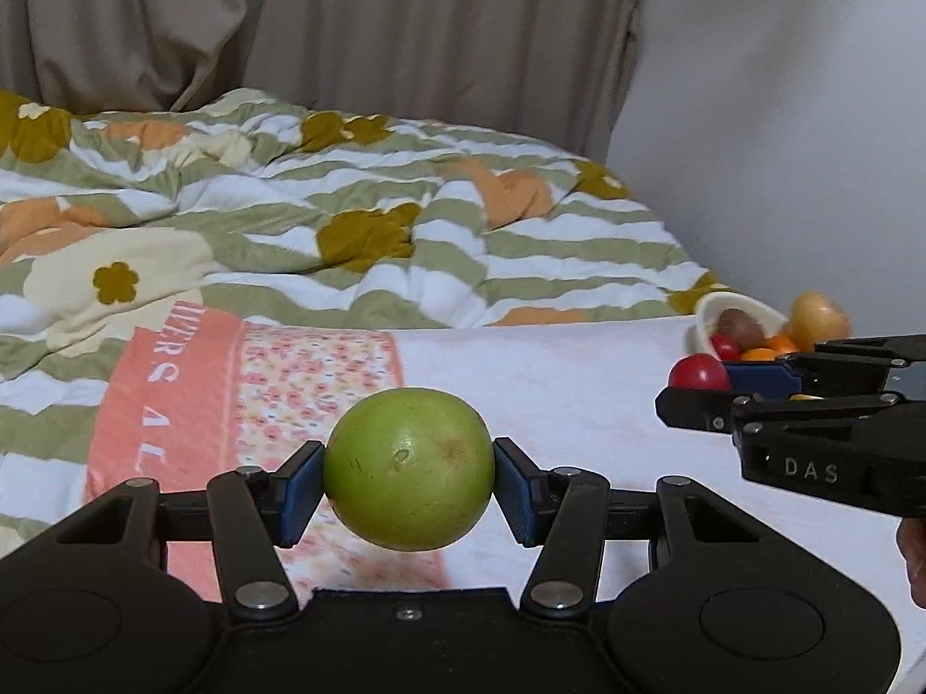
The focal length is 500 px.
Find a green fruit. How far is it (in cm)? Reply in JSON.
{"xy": [408, 461], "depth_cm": 12.4}
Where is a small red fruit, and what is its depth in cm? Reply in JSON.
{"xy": [698, 371], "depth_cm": 19.6}
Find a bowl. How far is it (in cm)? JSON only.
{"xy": [713, 304], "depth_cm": 42.6}
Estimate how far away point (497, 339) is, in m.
0.39
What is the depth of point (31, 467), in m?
0.40
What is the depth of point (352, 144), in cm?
104.5
